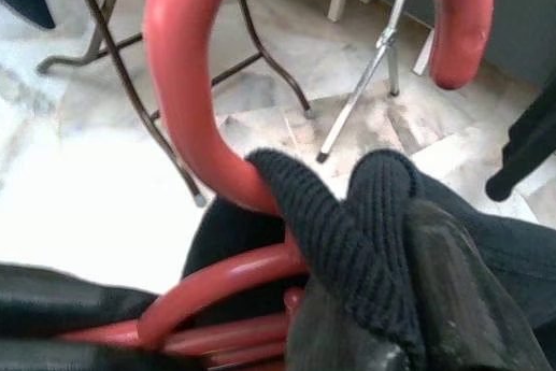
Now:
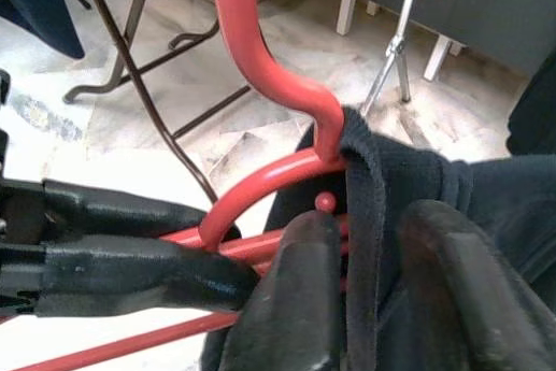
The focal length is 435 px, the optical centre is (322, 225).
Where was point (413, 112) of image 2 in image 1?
[401, 106]
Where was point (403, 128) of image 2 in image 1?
[390, 122]
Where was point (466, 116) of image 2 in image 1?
[453, 114]
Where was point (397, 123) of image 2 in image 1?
[384, 116]
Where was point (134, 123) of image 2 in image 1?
[112, 99]
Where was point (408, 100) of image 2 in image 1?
[396, 93]
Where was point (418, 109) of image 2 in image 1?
[406, 103]
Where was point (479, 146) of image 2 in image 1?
[464, 145]
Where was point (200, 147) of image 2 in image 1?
hidden
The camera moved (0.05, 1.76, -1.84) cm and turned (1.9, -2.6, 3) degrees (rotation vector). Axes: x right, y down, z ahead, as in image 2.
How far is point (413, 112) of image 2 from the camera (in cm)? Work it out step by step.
In image 1: (401, 106)
Lens distortion: small
Without the rotation = (401, 106) rotated by (-1.9, 2.6, -3) degrees = (415, 116)
Parallax in y = 116 - 112 = 4 px, too small to triangulate
Depth ~ 136.8 cm
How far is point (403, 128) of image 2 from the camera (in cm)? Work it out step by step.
In image 1: (390, 122)
Lens distortion: small
Without the rotation = (390, 122) rotated by (-1.9, 2.6, -3) degrees = (405, 132)
Parallax in y = 132 - 128 = 4 px, too small to triangulate
Depth ~ 131.2 cm
